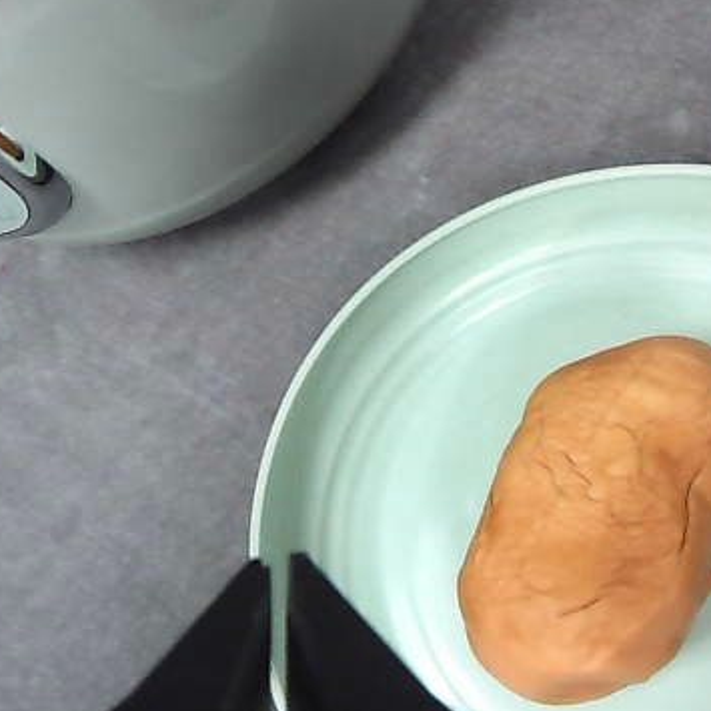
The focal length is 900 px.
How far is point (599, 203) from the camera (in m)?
0.253
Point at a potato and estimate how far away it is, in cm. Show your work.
Position in the image: (629, 467)
Opposite edges: (539, 699), (680, 337)
Size in the image = sqrt((680 - 539)^2 + (699 - 337)^2) = 388 px
Actual size: about 8.8 cm
Distance = focal length * actual size / size in the image = 900 * 8.8 / 388 = 20.4 cm
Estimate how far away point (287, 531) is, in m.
0.260
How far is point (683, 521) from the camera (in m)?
0.190
